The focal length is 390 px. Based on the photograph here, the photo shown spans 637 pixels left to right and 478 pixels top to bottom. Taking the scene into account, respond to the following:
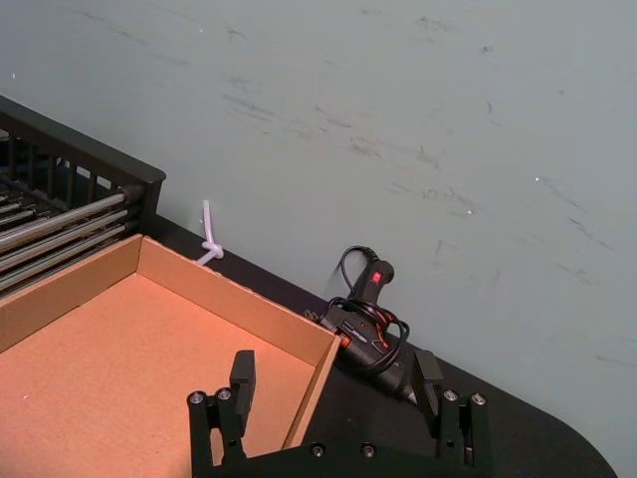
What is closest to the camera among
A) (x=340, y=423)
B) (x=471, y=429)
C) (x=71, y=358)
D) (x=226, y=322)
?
(x=471, y=429)

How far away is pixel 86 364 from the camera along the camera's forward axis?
0.264m

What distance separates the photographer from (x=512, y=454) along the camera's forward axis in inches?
13.16

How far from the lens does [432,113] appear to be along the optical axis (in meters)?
0.353

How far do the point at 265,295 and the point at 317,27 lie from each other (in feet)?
0.857

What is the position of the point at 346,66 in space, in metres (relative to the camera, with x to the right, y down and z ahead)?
(0.024, -0.164, 0.359)

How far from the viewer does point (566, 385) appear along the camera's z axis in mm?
407

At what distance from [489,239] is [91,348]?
35.0 cm

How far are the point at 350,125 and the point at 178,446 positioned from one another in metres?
0.298

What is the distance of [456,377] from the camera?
40.0 cm

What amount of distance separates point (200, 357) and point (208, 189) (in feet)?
0.679

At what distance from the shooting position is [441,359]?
1.374 ft

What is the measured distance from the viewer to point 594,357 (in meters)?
0.390

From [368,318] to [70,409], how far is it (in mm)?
231

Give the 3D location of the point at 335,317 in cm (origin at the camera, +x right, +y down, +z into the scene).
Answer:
(1.3, 6.4, 34.6)

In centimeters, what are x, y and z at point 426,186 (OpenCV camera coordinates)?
(10.1, -5.6, 37.6)

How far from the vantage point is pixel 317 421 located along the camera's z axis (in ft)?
0.960

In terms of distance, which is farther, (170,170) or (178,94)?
(170,170)

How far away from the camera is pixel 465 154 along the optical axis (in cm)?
35.8

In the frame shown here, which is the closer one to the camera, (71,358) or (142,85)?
(71,358)

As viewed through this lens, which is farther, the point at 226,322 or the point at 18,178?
the point at 18,178

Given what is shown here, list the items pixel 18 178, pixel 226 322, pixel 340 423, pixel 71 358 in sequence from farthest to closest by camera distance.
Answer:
pixel 18 178, pixel 226 322, pixel 340 423, pixel 71 358

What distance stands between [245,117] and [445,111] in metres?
0.196
